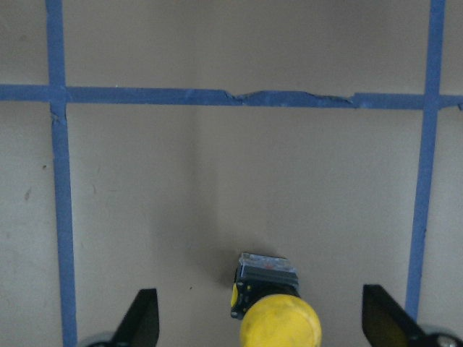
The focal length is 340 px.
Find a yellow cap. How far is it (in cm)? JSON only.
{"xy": [280, 321], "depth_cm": 15.9}
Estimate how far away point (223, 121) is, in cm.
21.2
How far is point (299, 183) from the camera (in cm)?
22.0
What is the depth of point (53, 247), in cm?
22.0
